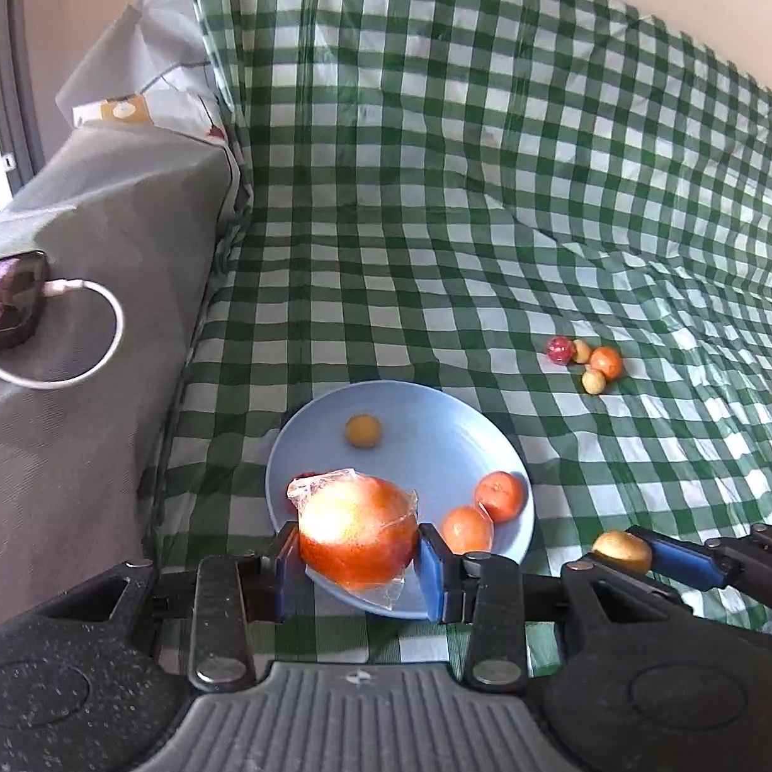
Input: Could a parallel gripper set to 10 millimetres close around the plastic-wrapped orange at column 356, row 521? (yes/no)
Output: No.
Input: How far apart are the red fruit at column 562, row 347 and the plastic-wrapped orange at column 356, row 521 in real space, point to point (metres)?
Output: 0.414
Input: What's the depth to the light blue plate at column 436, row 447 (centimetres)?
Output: 37.5
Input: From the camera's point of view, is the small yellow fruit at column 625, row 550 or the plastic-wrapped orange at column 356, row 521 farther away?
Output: small yellow fruit
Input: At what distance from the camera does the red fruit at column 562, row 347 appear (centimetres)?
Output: 46.2
